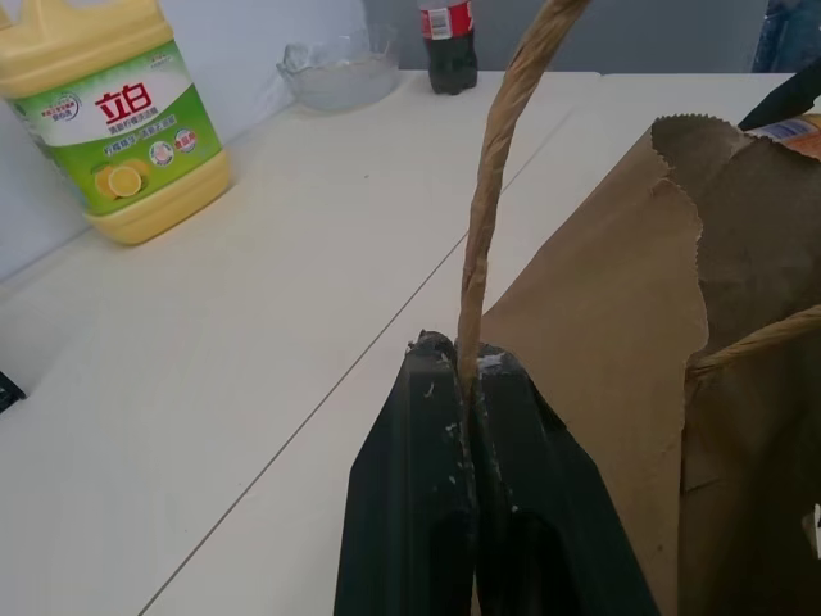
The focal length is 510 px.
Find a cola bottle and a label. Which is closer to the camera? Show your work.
Cola bottle: at (438, 25), depth ≈ 55.6 cm
Label: at (126, 128), depth ≈ 42.6 cm
Depths: 42.6 < 55.6
Closer: label
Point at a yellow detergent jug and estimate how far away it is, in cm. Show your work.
Location: (95, 80)
Endpoints: (35, 141), (188, 74)
Size in pixels = √((188 − 35)² + (141 − 74)²) = 167 px
Physical size ≈ 13.7 cm
Distance from the camera = focal length × physical size ÷ size in pixels = 510 × 13.7 ÷ 167 = 41.8 cm
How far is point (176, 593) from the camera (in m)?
0.23
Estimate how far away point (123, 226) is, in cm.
45.9
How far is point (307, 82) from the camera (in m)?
0.61
